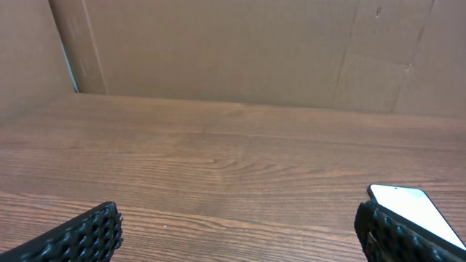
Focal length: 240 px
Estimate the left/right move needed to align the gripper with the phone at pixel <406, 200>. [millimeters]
right 237

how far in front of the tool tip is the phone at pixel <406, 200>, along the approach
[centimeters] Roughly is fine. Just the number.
18

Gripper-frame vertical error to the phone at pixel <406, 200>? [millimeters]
down 153

